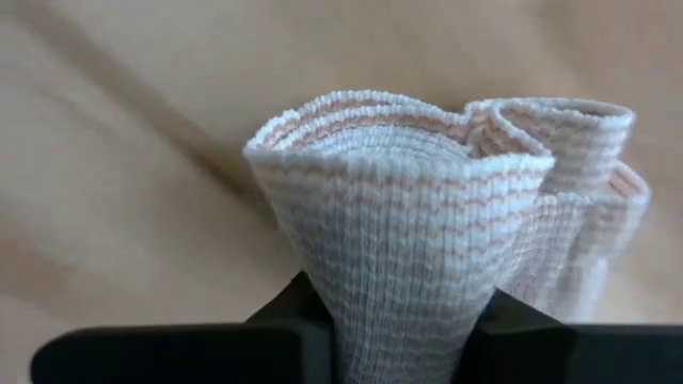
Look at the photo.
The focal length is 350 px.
The distance between the lens and the surface at (387, 170) is 56mm.
Checking the surface at (603, 225) against the surface at (521, 338), the one with less depth is the surface at (521, 338).
The scene depth at the surface at (590, 262) is 110mm.
